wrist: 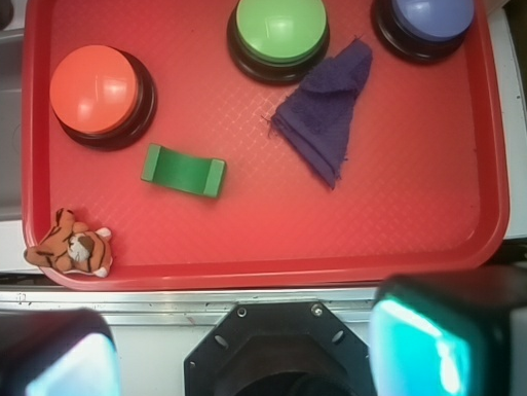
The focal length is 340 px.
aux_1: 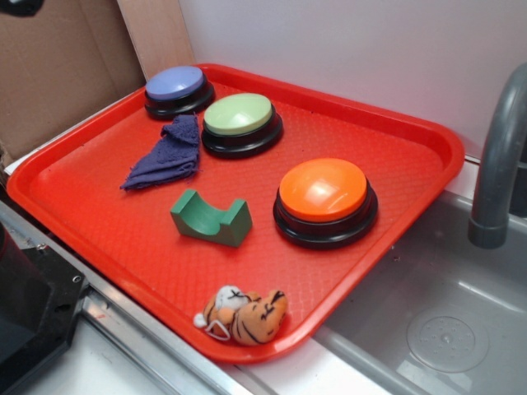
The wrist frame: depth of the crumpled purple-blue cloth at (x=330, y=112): 28.3 cm
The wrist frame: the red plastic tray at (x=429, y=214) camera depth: 29.6 cm
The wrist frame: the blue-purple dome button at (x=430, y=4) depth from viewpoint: 27.8 cm
